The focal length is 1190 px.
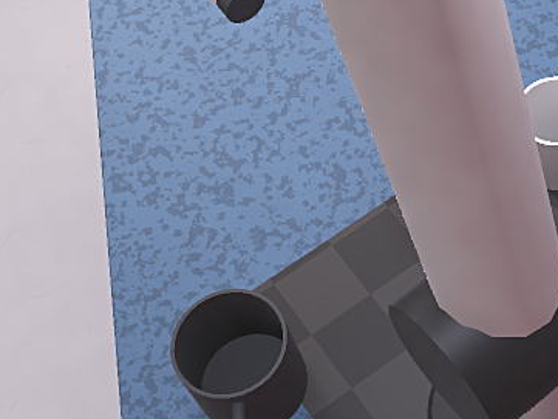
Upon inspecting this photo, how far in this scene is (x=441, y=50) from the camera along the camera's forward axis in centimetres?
50.9

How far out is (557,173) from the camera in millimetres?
963

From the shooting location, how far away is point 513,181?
586 mm

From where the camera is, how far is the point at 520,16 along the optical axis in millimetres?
1094

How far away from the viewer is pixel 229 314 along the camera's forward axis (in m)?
0.94

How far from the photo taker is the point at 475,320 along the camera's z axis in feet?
2.20
